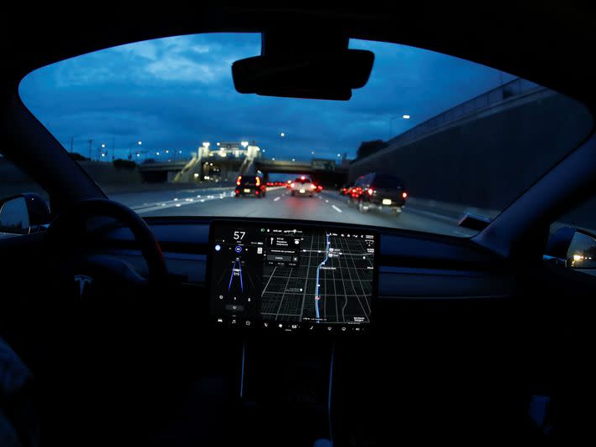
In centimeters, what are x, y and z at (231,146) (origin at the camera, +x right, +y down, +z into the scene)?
(-382, -439, 2710)

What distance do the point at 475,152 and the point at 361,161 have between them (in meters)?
47.7

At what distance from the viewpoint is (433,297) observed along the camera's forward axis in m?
3.69

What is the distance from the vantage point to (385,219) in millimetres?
17753

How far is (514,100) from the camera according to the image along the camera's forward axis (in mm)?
24964

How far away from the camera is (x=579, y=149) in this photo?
11.5 feet

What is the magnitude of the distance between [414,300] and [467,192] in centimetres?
2928

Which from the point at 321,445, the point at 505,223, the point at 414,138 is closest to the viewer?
the point at 321,445

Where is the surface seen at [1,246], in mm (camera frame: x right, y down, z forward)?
(-2152, 167, 3437)

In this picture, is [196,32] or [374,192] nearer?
[196,32]

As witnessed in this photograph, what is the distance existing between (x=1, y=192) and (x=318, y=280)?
3.94 m

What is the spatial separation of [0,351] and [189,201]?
2068cm

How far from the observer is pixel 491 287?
3851 mm

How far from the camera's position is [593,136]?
341 cm

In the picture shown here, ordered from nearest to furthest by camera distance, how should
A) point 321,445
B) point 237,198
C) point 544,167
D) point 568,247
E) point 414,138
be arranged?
point 321,445 → point 568,247 → point 544,167 → point 237,198 → point 414,138

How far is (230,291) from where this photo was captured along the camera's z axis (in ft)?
10.3

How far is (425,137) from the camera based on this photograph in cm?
4256

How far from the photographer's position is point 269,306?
3.11 meters

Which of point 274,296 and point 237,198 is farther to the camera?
point 237,198

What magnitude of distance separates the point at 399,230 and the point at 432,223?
13.1 metres

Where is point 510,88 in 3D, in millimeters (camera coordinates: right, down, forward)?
(12000, -7643, 26569)

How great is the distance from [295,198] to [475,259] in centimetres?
3053

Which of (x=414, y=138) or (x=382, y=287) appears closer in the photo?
(x=382, y=287)
